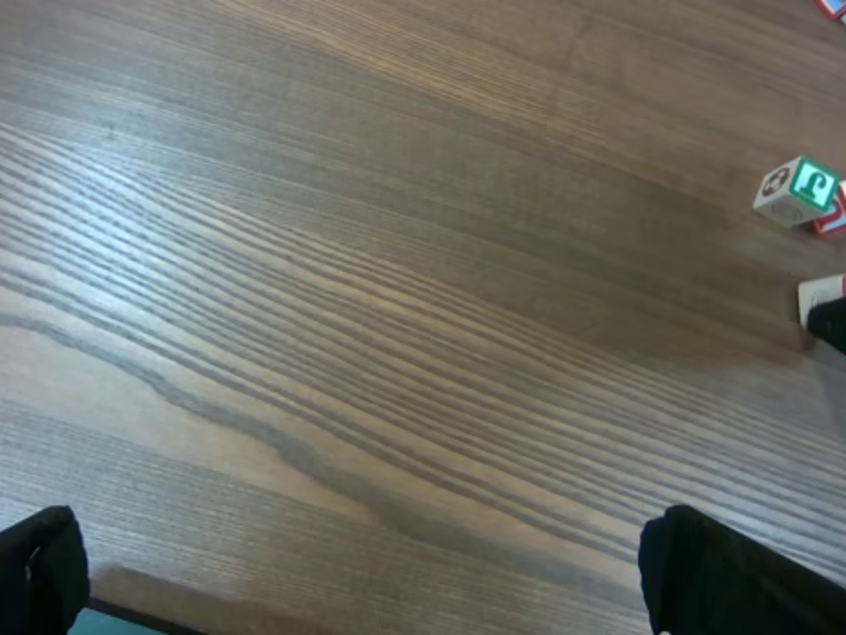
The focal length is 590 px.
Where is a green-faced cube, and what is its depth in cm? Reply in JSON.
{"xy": [799, 185], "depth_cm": 36.7}
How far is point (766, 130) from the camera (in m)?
0.406
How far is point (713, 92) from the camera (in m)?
0.406
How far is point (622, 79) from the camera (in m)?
0.401
